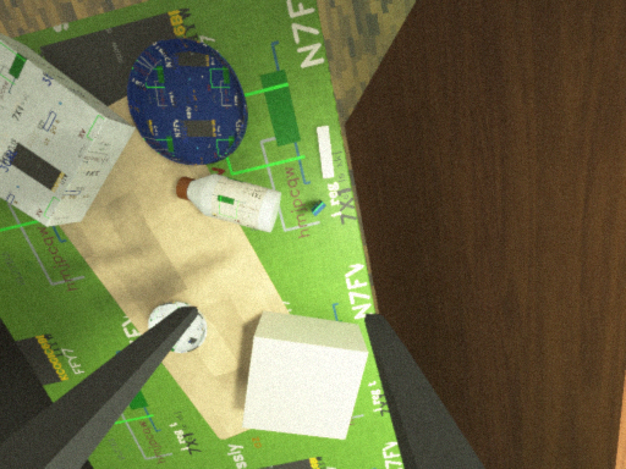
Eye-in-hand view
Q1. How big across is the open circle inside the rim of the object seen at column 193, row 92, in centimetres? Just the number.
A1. 13.9

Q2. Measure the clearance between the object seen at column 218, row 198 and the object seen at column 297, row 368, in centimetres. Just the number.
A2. 13.9

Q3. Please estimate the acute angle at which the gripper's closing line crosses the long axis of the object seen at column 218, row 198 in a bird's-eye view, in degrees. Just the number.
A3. 14

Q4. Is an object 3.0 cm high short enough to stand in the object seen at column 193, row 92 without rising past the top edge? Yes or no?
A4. No

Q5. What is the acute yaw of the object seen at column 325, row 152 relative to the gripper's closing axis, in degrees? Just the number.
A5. 80

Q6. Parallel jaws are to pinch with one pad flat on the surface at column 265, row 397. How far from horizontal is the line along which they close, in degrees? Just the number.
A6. 90

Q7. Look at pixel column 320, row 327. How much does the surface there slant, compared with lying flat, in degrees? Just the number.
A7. 90

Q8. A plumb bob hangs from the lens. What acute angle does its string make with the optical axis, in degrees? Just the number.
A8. 13

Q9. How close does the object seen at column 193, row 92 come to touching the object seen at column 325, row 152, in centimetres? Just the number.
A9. 9.2

